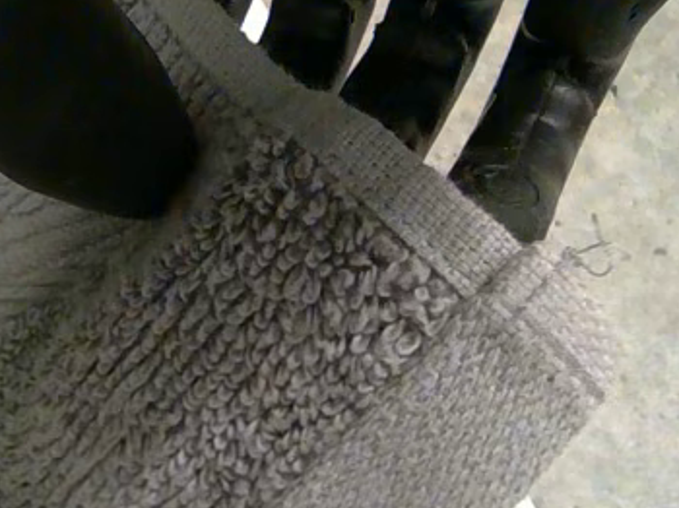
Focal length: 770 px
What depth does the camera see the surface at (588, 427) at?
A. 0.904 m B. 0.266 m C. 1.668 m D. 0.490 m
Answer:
D
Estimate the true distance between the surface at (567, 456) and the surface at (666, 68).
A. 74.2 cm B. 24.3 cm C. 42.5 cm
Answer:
B
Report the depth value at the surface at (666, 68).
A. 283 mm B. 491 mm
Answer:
B
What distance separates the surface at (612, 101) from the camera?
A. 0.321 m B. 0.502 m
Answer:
B
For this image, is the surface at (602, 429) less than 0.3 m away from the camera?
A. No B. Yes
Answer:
A
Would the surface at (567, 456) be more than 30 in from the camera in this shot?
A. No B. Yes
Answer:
A
